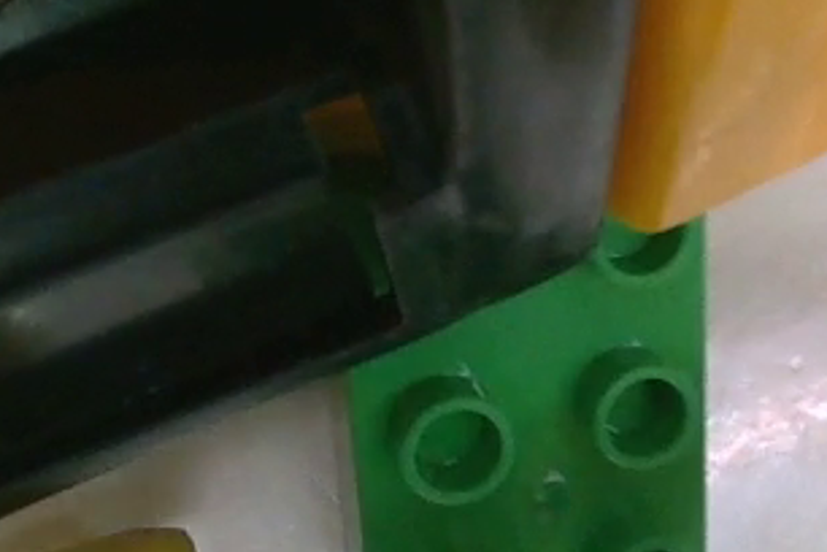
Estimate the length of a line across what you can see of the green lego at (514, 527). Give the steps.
True size: about 3.1 cm
Edge pixels: (358, 527), (704, 527)
Apparent size = 704 - 358 = 346 px
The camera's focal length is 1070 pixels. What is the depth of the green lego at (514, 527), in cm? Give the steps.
Distance = focal length * true size / apparent size = 1070 * 3.1 / 346 = 9.6 cm
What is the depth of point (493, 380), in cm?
8.7
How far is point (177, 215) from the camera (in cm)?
5.3
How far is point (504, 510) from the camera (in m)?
0.090
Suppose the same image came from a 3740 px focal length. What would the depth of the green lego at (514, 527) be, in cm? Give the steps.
Distance = focal length * true size / apparent size = 3740 * 3.1 / 346 = 33.5 cm
